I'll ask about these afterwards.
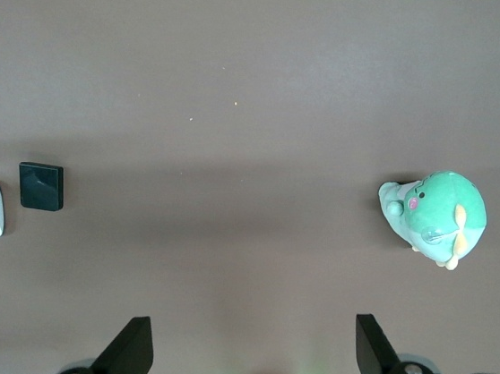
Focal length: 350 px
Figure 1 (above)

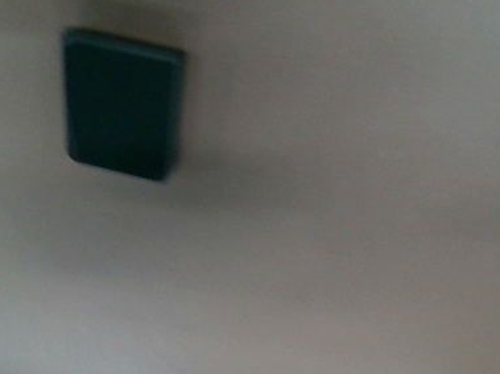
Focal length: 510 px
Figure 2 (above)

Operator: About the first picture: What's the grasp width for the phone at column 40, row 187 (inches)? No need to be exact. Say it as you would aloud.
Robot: Three inches
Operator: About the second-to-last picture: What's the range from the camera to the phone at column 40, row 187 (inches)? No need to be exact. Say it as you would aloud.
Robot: Twenty-five inches
